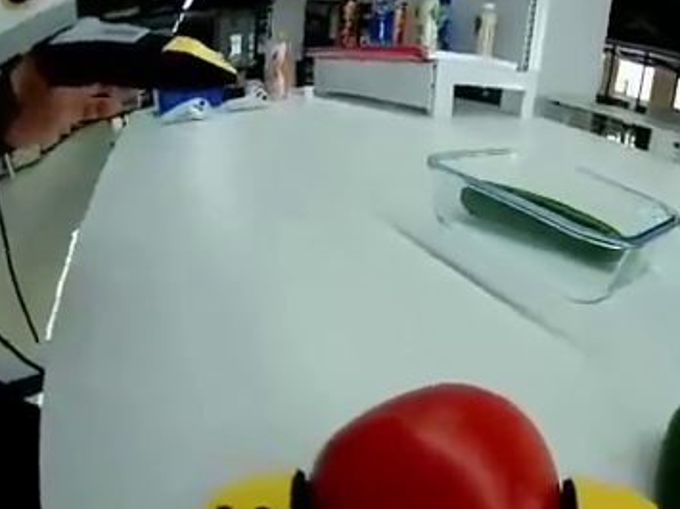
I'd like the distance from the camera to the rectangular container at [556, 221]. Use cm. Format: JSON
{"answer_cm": 21.9}
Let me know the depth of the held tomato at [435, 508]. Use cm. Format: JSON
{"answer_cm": 6.9}
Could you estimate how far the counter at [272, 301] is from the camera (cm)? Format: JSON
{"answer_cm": 25.3}
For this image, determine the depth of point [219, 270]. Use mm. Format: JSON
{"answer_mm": 289}
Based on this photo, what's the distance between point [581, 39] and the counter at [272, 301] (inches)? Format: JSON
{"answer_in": 130.7}
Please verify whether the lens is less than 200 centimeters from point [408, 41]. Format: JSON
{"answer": true}
